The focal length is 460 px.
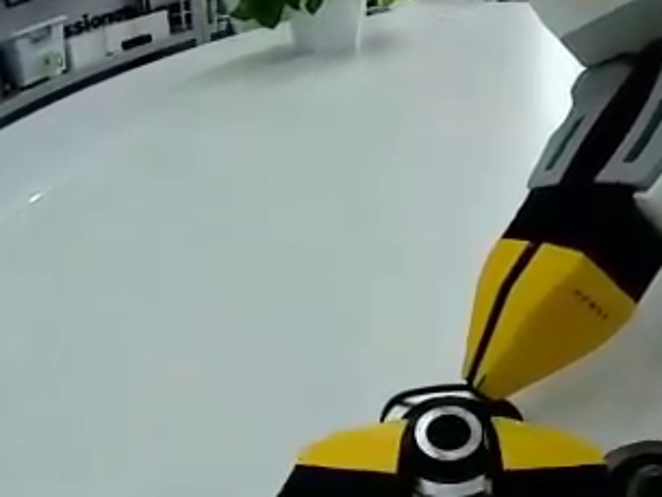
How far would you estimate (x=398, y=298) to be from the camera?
20.8 cm

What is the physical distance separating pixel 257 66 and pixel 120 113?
25.5 centimetres

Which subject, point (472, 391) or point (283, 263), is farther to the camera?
point (283, 263)

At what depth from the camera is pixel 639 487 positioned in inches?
3.59

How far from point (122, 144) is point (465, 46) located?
0.568m

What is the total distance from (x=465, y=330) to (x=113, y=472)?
0.157 metres

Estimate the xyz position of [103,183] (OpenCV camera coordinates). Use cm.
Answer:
(-22.1, -5.5, 39.6)

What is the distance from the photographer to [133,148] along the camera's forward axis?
46.6 centimetres

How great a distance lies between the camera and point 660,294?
17.1 cm

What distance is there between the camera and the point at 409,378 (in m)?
0.168

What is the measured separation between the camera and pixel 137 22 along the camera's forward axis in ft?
7.250

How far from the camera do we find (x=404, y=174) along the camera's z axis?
0.314m

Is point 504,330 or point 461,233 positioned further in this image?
point 461,233

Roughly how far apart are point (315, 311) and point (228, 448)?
0.077 meters

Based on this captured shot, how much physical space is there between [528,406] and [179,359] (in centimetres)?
14.7

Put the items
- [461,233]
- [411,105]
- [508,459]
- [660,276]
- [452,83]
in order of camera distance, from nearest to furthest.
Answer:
[508,459]
[660,276]
[461,233]
[411,105]
[452,83]

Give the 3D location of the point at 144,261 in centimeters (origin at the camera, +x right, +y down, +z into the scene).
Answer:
(-11.8, 1.0, 27.0)

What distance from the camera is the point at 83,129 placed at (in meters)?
0.606

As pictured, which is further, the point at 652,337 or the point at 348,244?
the point at 348,244

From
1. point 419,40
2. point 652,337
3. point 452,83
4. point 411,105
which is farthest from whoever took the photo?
point 419,40

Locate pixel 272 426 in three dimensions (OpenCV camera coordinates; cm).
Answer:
(-2.5, 6.5, 16.1)

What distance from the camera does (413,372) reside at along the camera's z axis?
0.560 feet

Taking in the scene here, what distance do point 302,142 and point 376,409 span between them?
282 millimetres
